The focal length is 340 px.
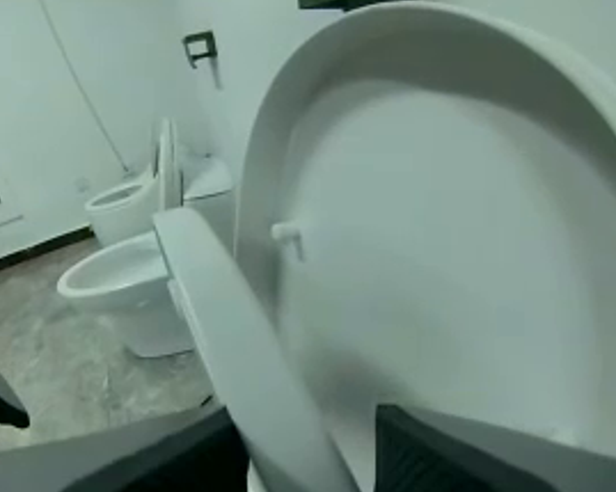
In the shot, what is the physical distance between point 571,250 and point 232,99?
132.9cm

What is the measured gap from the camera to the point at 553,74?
0.286 ft

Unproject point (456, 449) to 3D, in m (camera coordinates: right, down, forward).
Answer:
(0.035, 0.049, 0.073)

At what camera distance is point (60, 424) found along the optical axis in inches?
41.46

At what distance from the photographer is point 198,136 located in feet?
7.86

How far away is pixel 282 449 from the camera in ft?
0.31

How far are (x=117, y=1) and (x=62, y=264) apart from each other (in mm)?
1831

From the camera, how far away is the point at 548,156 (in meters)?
0.11

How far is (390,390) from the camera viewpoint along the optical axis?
24.1 cm

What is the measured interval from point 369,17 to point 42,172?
9.117 ft

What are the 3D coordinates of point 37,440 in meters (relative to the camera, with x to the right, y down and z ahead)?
(-0.993, 0.723, 0.990)

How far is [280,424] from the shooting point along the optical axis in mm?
97

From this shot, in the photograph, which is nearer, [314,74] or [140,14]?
[314,74]

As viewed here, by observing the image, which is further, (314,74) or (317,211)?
(317,211)

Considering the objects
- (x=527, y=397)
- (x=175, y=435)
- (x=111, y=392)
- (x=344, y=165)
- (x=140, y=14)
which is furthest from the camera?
(x=140, y=14)

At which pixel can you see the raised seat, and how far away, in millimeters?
(250, 374), 103 millimeters

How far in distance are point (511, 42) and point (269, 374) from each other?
0.426ft

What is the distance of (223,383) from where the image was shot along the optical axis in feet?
0.33
